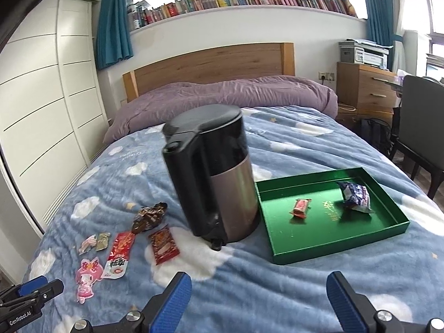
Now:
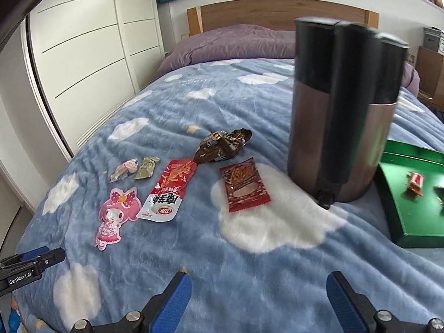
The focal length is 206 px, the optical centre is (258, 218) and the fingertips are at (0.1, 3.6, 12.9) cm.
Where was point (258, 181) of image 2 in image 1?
[171, 241]
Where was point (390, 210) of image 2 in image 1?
[268, 239]
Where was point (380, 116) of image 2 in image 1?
[235, 175]
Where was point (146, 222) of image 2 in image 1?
[108, 280]
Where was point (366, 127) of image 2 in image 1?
[219, 190]
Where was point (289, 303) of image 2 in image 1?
[194, 316]
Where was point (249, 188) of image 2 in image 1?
[166, 247]
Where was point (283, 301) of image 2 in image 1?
[190, 315]
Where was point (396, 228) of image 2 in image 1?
[272, 251]
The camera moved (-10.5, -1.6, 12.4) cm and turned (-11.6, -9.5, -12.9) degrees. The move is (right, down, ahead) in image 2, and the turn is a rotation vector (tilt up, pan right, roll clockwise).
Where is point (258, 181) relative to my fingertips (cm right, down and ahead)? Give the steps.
Match in image 1: (171, 241)
Lens distortion: too large to triangulate
Estimated depth ≈ 27.8 cm
Right of the camera = (x - centre x) · depth / focal length = (258 - 258) · 27.8 / 206 = 0.0 cm
Down from the camera = (y - centre y) · depth / focal length = (181 - 218) · 27.8 / 206 = -5.0 cm
From the fingertips = (right, down, depth) - fingertips = (0.0, -5.0, 27.8) - (0.1, 3.6, 12.9) = (-0.1, -8.6, 14.9) cm
Between the fingers? no
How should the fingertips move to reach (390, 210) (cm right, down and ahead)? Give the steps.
Match in image 1: (268, 239)
Lens distortion: too large to triangulate
Estimated depth ≈ 24.3 cm
Right of the camera ≈ 18.4 cm
Down from the camera ≈ -1.1 cm
From the fingertips = (right, down, depth) - fingertips = (18.4, -1.1, 24.3) - (0.1, 3.6, 12.9) = (18.3, -4.7, 11.4) cm
Between the fingers? no
